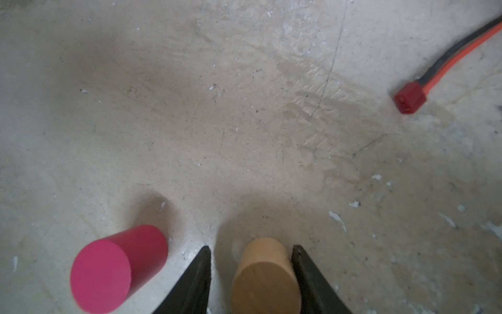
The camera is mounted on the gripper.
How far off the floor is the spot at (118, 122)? About 0.000 metres.
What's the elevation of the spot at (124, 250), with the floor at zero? About 0.030 metres.
